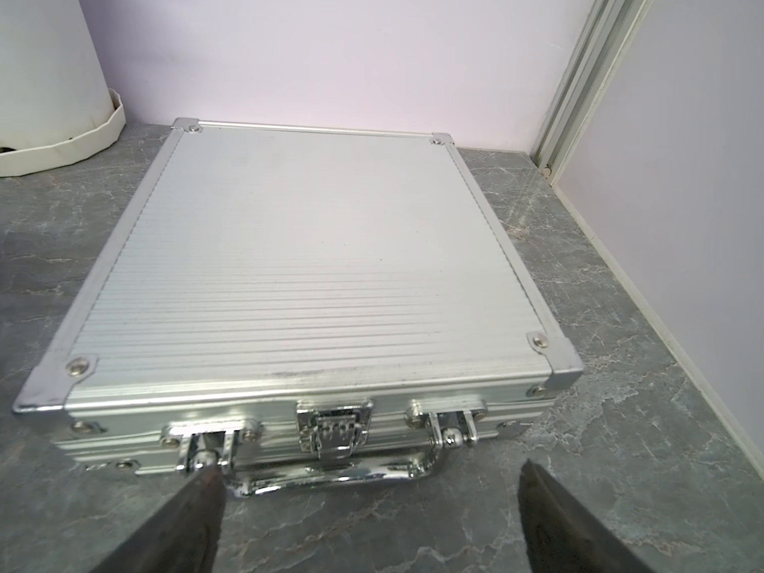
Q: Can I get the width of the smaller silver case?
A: 0.208 m
